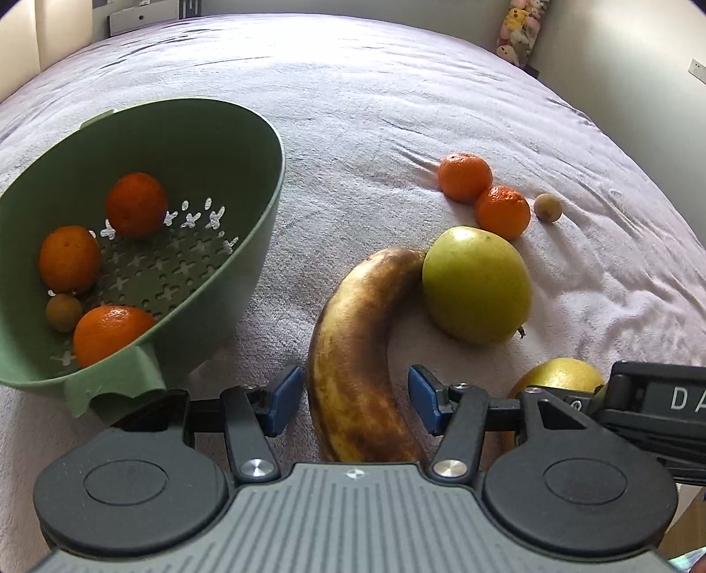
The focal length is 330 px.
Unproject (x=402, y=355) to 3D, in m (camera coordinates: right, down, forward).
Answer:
(0.026, 0.033, 0.176)

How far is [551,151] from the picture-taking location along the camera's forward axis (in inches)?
15.55

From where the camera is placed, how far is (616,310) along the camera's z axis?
0.223 metres

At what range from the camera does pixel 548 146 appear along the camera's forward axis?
40.7 cm

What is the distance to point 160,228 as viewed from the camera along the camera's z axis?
0.203 m

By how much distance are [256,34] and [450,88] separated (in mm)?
573

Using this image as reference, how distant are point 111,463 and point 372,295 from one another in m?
0.132

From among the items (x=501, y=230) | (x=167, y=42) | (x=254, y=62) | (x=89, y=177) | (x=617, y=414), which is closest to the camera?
(x=617, y=414)

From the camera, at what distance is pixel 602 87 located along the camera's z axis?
117.5cm

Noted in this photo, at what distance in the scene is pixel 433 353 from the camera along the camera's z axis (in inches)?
7.04

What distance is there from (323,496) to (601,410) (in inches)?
3.02

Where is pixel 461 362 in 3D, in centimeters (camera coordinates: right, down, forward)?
(6.0, 3.8, 17.8)

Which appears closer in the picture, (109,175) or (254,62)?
(109,175)

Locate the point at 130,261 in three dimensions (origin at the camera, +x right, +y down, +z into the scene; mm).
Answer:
(-152, -23, 186)

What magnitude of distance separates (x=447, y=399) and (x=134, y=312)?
14.0 cm

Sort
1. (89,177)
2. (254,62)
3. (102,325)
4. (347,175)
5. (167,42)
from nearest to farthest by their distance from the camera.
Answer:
(102,325)
(89,177)
(347,175)
(254,62)
(167,42)

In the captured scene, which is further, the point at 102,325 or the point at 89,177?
the point at 89,177

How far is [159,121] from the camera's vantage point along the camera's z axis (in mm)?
167

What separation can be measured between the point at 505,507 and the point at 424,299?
0.480ft

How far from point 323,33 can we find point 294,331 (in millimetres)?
897

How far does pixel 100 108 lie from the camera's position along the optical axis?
325mm

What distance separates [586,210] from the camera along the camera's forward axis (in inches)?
12.32
